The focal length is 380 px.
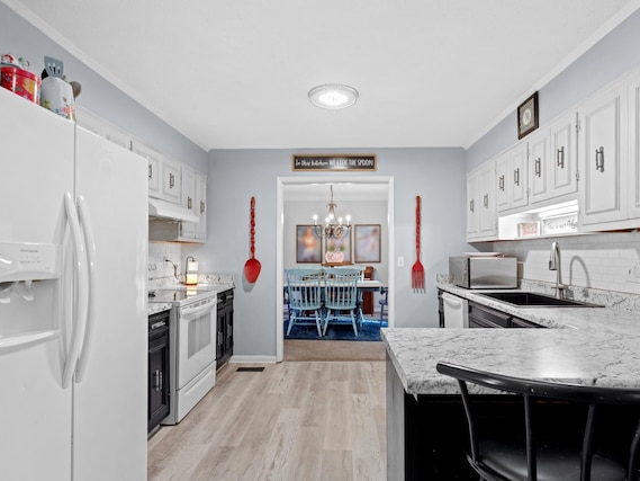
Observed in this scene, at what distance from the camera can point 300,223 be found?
826 cm

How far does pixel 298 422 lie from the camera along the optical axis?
2.73m

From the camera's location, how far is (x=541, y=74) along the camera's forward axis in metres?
2.48

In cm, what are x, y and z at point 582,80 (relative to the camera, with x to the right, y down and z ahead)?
(152, -93, 217)

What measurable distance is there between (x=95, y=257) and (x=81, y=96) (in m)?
1.51

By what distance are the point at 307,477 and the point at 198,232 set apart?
273cm

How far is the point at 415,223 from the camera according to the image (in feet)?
13.8

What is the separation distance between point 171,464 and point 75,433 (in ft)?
3.62

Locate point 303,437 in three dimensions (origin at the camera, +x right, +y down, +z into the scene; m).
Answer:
(-0.11, 1.29, 2.52)

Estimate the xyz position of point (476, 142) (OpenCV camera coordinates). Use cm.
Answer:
(161, -101, 389)

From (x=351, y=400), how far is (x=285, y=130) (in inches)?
97.9

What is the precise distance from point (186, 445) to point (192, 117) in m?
2.54

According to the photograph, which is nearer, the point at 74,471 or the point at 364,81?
the point at 74,471

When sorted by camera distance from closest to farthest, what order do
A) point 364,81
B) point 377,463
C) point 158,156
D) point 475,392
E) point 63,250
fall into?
point 475,392 → point 63,250 → point 377,463 → point 364,81 → point 158,156

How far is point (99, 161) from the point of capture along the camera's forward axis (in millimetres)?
1440

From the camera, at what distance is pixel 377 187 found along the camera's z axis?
726 centimetres

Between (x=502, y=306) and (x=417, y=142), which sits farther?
(x=417, y=142)

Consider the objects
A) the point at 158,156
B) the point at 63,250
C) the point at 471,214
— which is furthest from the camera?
the point at 471,214

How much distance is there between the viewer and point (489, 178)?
3525 millimetres

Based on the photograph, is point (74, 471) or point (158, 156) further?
point (158, 156)

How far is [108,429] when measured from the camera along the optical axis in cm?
149

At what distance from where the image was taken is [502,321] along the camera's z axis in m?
2.44

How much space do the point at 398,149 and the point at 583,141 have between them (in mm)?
2255
